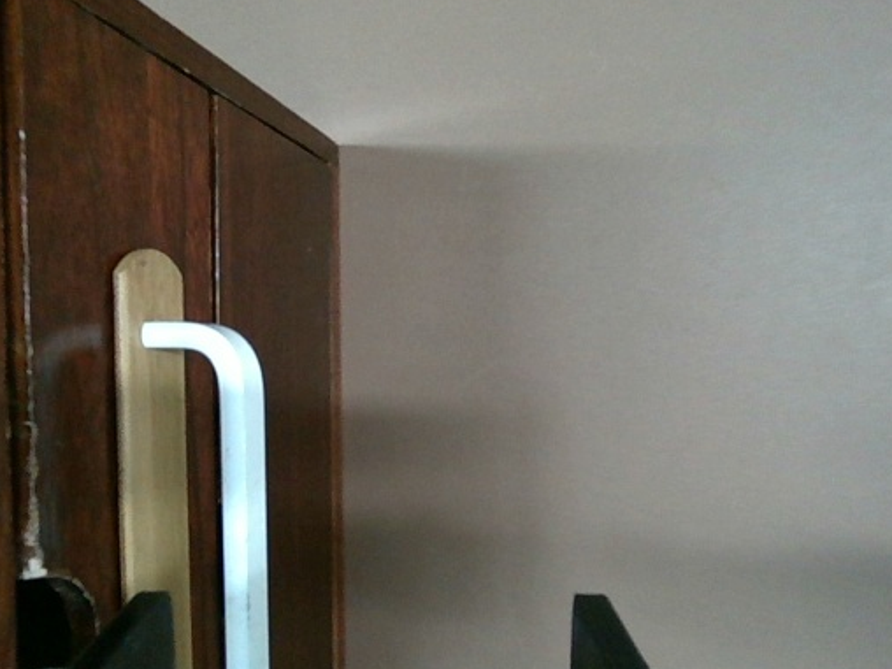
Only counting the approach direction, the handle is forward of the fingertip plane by 2.6 cm.
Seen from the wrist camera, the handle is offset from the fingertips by 4.1 cm to the left.
